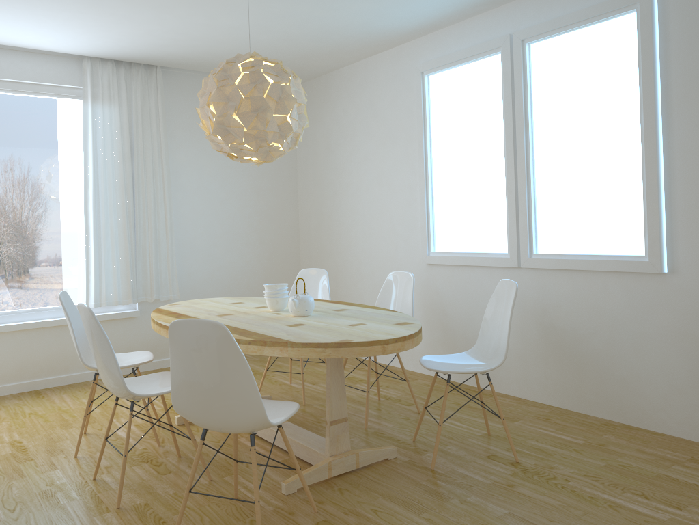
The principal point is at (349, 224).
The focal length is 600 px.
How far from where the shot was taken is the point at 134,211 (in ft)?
17.3

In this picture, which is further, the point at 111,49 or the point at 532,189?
the point at 111,49

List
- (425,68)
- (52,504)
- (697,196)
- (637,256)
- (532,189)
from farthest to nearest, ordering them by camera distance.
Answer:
(425,68)
(532,189)
(637,256)
(697,196)
(52,504)

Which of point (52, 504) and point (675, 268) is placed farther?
point (675, 268)

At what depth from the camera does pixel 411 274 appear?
401cm

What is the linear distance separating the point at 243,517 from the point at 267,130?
6.16ft

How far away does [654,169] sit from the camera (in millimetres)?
3323

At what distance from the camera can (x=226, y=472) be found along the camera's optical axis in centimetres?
305

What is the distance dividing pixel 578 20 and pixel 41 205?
427 cm

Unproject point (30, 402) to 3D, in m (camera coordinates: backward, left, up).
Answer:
(-4.46, 2.36, -1.31)

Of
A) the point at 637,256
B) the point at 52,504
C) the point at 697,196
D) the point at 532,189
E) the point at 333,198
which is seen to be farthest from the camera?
the point at 333,198

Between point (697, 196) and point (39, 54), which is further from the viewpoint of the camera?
point (39, 54)

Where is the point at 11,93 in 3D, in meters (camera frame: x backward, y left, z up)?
(-4.84, 2.70, 1.05)

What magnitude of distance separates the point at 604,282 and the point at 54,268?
4.21 meters

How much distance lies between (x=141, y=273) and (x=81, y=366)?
0.89 m

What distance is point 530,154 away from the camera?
400 centimetres

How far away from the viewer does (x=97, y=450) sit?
11.2 ft

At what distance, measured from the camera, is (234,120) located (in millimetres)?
3190

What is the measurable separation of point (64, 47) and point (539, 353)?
4.24 metres

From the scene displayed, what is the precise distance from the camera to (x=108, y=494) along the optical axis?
9.29ft

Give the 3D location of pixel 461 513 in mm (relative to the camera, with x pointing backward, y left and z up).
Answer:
(-2527, -470, -1209)

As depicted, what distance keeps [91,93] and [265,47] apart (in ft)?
4.98

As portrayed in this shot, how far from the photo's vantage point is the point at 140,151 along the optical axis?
530 cm
